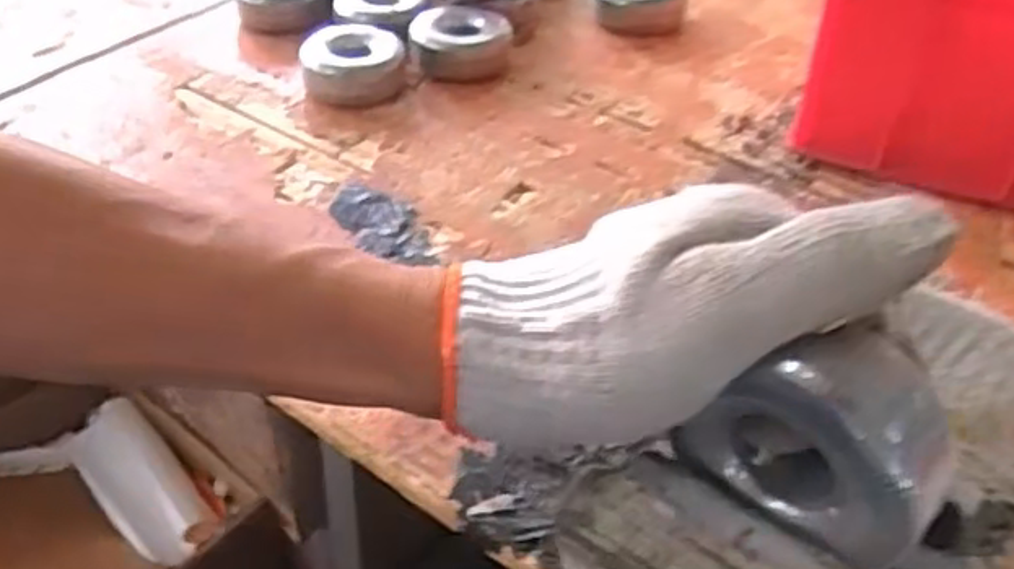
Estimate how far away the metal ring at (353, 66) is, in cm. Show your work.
Endpoints: (298, 64), (409, 64)
Physical span ~ 8.2 cm
Span in pixels = 409 - 298 = 111 px
Focal length ~ 1010 px
Distance from the camera = focal length * physical span / span in pixels = 1010 * 8.2 / 111 = 74.6 cm
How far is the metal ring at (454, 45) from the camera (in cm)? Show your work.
Endpoints: (408, 43), (514, 43)
Physical span ~ 8.0 cm
Span in pixels = 514 - 408 = 106 px
Distance from the camera = focal length * physical span / span in pixels = 1010 * 8.0 / 106 = 76.2 cm
